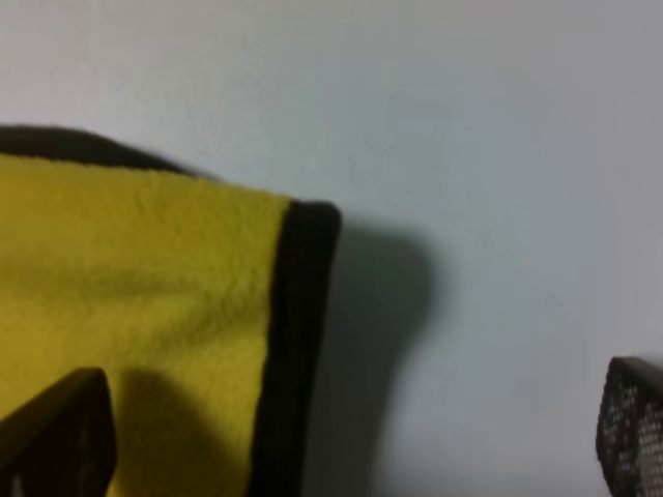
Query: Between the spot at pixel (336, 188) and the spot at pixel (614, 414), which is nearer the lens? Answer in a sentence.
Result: In this photo, of the spot at pixel (614, 414) and the spot at pixel (336, 188), the one closer to the camera is the spot at pixel (614, 414).
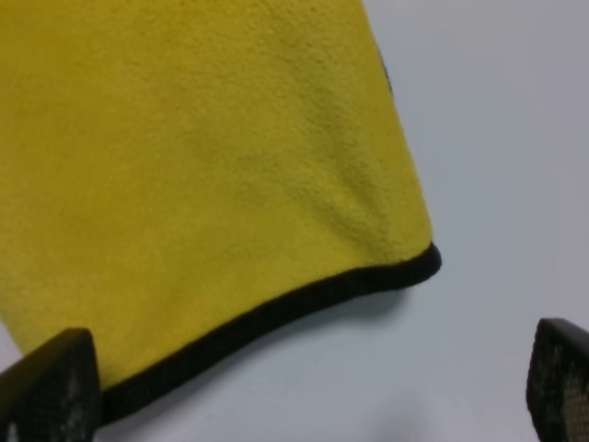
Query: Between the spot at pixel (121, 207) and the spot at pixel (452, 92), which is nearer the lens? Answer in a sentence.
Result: In this photo, of the spot at pixel (452, 92) and the spot at pixel (121, 207), the one closer to the camera is the spot at pixel (121, 207).
